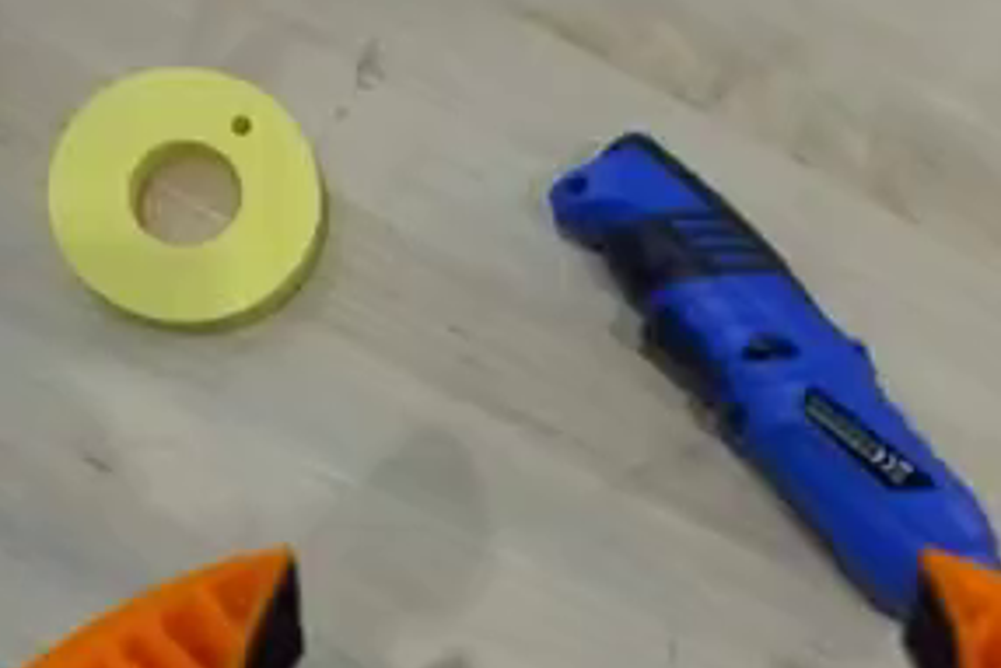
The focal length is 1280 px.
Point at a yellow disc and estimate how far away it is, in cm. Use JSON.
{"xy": [190, 197], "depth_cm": 44.3}
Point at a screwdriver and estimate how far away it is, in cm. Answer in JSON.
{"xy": [775, 372], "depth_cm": 42.1}
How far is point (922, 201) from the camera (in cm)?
48.0
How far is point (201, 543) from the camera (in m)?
0.431
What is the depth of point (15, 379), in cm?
43.1
